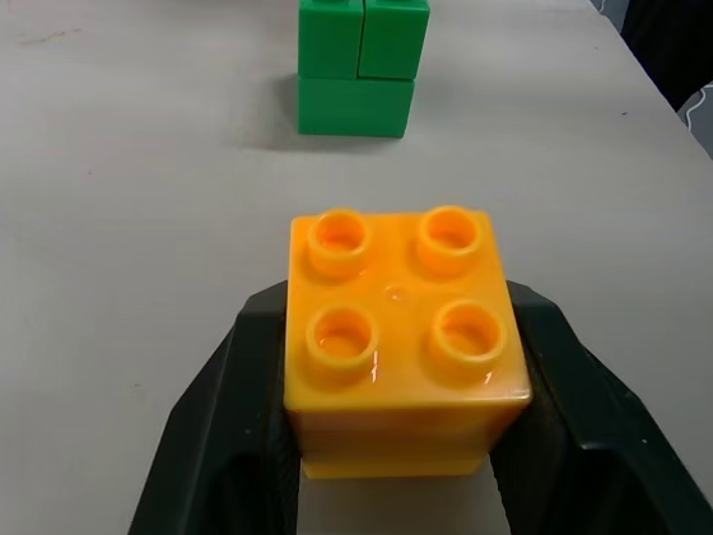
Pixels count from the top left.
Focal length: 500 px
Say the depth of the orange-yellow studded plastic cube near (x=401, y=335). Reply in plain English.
The depth is 0.070 meters.

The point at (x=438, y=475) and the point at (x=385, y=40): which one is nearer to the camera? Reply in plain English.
Looks like the point at (x=438, y=475).

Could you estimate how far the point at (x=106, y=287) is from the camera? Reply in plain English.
Depth: 0.104 meters.

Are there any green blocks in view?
Yes, there are green blocks at the top of the picture.

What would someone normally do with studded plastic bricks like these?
Build things as a toy

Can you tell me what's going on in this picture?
A black gripper is holding an orange-yellow studded plastic block above a pale surface, with some green blocks stacked farther back.

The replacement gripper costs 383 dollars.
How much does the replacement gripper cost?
383 dollars

